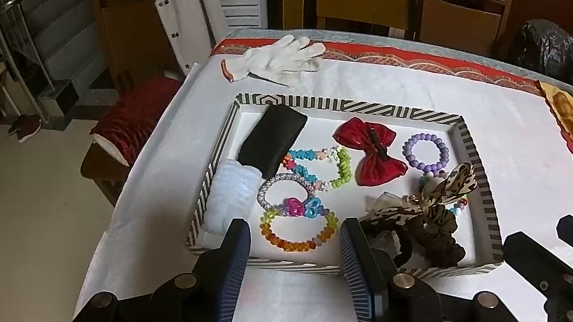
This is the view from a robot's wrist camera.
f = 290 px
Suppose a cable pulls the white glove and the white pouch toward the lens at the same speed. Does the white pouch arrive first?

yes

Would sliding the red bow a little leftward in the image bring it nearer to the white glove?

yes

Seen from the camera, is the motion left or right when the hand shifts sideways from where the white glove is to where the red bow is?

right

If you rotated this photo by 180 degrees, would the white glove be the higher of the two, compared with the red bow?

no

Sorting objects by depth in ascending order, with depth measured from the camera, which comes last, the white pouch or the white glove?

the white glove

